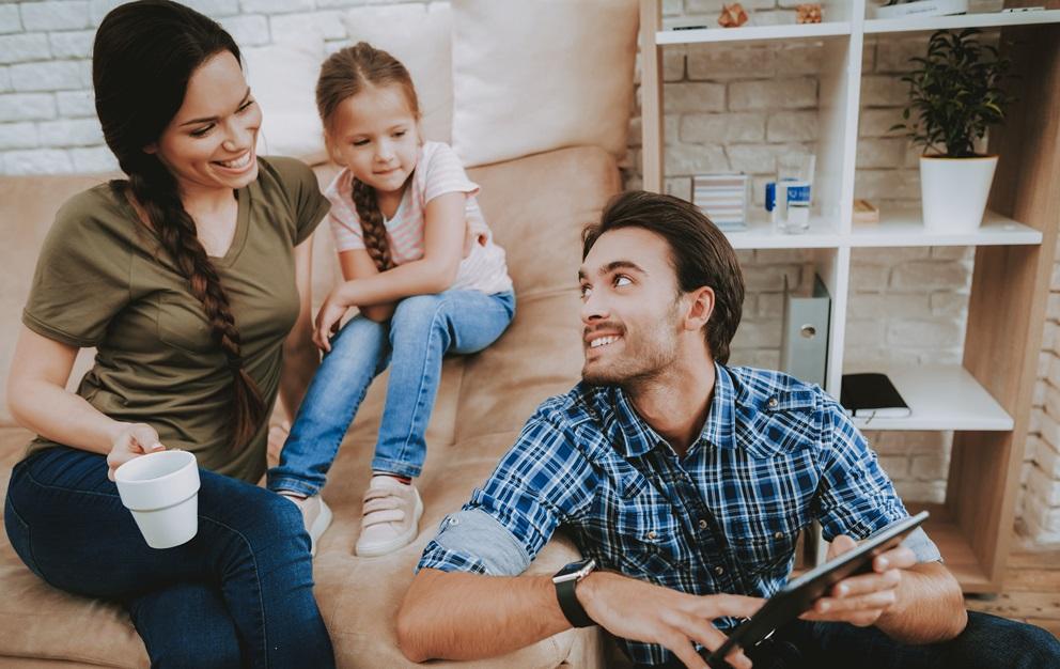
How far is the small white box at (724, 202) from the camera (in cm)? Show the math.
Edges: (691, 200), (749, 200)
Real size ≈ 12.7 cm
Apparent size = 749 - 691 = 58 px
Focal length ≈ 830 px
Depth = focal length · real size / apparent size = 830 · 12.7 / 58 = 181.7 cm
